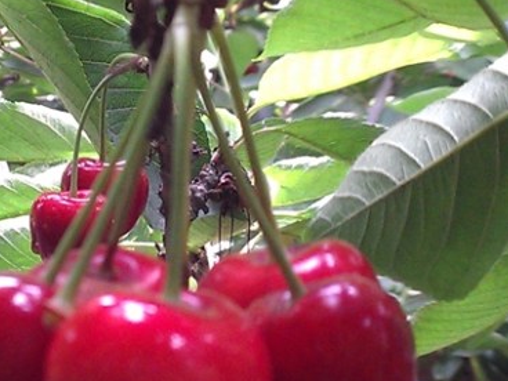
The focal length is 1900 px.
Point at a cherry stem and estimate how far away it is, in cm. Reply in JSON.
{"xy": [253, 163], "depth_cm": 21.7}
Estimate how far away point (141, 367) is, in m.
0.197
